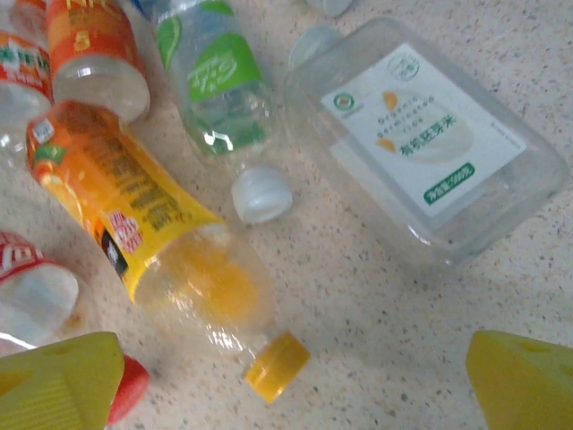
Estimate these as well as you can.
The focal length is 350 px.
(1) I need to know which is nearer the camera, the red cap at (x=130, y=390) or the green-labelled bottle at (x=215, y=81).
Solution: the red cap
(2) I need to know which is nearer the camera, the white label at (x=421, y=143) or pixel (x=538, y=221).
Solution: the white label at (x=421, y=143)
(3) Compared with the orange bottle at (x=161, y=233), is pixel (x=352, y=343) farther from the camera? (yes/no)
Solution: yes
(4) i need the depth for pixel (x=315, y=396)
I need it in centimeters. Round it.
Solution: 19 cm
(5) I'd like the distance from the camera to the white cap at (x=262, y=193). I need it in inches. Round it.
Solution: 7 in
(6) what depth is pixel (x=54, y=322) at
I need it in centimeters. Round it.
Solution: 22 cm
